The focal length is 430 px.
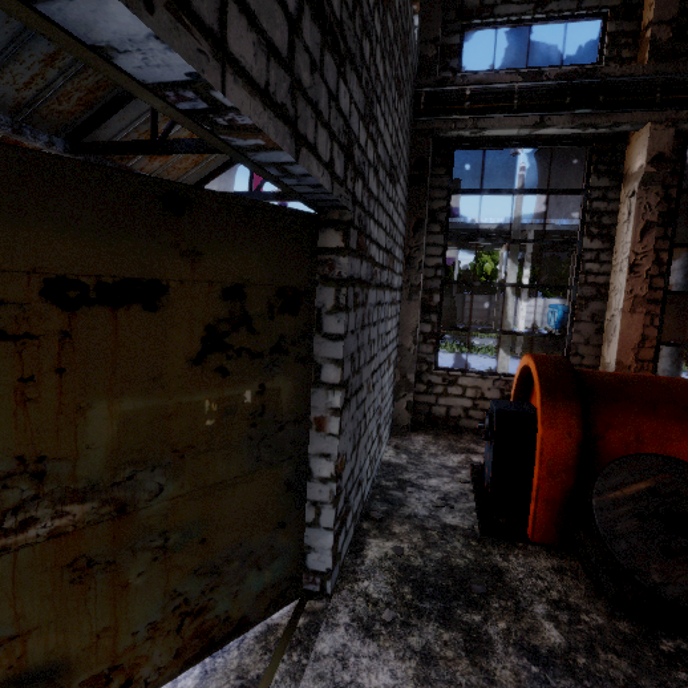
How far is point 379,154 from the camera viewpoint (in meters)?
5.11

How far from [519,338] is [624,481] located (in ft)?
77.1

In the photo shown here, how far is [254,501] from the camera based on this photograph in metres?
3.80

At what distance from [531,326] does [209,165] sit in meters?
52.6

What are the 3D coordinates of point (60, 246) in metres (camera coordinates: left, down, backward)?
(1.67, -0.58, -2.48)

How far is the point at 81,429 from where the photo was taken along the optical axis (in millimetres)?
2698

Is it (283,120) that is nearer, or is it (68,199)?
(283,120)

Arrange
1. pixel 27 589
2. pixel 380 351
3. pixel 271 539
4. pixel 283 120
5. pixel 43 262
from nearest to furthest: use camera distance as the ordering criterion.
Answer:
pixel 283 120 < pixel 43 262 < pixel 27 589 < pixel 271 539 < pixel 380 351

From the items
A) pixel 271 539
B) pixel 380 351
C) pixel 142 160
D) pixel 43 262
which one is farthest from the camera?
pixel 380 351

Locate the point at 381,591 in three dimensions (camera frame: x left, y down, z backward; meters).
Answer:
(-0.41, 2.66, -4.62)

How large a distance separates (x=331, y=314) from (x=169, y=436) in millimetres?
1752

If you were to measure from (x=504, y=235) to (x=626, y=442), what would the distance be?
97.8 ft

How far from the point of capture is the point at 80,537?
9.11ft

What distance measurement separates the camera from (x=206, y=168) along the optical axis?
4127mm

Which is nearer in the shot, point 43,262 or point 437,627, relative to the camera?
point 43,262

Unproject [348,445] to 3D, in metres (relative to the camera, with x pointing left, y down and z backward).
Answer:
(-0.05, 1.11, -4.69)

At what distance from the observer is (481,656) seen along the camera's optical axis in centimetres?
392

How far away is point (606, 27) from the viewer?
861cm

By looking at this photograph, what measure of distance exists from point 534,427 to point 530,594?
2.20m

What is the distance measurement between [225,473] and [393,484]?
13.9 ft

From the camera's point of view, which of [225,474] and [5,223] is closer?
[5,223]

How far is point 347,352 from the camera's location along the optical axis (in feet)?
13.9

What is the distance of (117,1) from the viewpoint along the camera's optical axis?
109 cm
